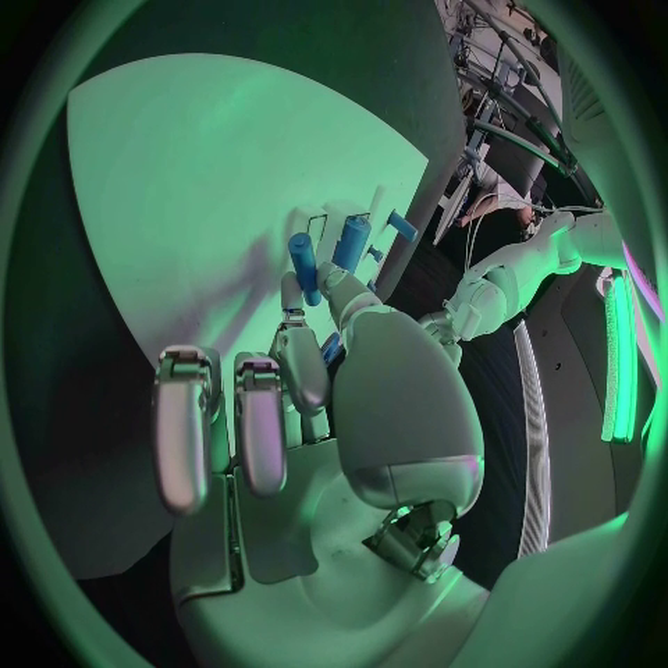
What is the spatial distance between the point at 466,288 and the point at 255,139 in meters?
0.39

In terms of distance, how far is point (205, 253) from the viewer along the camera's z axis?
82mm

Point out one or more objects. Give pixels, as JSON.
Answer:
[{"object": "blue cylinder", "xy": [301, 269]}]

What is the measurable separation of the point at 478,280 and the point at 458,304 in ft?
0.18

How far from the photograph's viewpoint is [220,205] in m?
0.07

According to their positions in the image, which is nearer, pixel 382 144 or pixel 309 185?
pixel 309 185

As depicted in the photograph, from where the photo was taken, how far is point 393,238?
0.31 meters

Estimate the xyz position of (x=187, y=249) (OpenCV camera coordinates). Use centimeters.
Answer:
(-6.8, -3.2, 7.2)

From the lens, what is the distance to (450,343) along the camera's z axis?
0.34 m

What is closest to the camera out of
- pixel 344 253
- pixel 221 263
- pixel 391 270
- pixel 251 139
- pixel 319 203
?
pixel 251 139

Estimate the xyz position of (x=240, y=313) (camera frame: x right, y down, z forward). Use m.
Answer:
(-0.065, -0.012, 0.129)

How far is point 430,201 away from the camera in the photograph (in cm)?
40.2

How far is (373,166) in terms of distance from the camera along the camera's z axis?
5.83 inches

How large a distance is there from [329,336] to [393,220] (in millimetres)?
194

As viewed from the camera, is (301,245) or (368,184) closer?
(301,245)

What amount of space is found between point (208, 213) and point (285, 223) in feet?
0.18

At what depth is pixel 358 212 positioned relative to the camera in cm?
14.2

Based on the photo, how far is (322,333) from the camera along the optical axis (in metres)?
0.31
